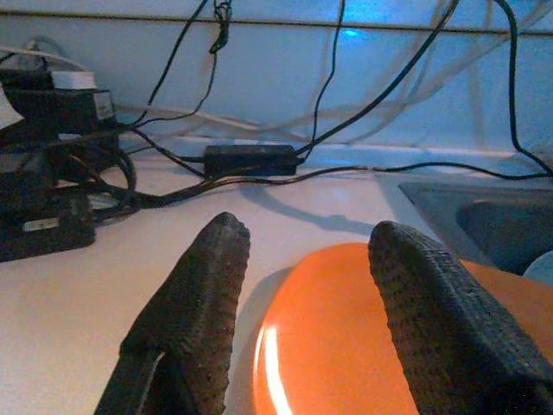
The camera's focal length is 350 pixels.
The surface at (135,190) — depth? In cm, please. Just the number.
43.0

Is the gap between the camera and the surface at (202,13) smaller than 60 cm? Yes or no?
yes

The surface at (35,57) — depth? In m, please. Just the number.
0.492

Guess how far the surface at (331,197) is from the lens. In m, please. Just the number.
0.450

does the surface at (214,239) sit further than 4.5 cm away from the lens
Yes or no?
yes

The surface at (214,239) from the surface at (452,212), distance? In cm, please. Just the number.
43.8

